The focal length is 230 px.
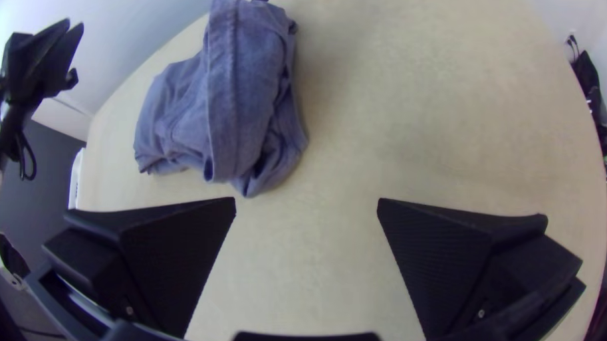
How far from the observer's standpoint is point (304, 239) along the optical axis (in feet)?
0.59

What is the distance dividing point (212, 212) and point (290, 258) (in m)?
0.11

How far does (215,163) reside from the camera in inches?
6.53

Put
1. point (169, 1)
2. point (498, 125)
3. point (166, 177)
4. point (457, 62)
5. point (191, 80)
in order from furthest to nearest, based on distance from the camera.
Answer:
point (169, 1)
point (166, 177)
point (191, 80)
point (457, 62)
point (498, 125)

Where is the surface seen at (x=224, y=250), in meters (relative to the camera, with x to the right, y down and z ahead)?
(-0.079, 0.082, 0.211)

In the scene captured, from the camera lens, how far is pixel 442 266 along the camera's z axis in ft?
0.19

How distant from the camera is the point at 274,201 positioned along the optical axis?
19.8cm

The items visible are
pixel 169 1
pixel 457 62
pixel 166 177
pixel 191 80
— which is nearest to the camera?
pixel 457 62

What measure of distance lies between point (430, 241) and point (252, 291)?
179 mm

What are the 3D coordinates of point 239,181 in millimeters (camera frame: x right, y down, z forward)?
(-50, 9, 177)

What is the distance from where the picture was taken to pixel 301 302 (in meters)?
0.17

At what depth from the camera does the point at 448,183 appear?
0.14 meters

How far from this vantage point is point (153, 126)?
9.14 inches

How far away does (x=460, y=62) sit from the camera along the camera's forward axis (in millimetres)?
147

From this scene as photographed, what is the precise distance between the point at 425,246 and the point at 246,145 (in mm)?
143

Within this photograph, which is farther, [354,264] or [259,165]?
[259,165]

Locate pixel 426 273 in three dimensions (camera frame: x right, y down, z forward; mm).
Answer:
(42, 37, 66)

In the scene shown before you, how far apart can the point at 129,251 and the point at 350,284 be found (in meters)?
0.16

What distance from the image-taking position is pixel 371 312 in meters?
0.15

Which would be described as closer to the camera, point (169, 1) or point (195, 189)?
point (195, 189)

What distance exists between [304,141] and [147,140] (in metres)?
0.20

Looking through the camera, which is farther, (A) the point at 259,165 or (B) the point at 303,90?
(B) the point at 303,90

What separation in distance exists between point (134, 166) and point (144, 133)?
5.19 inches
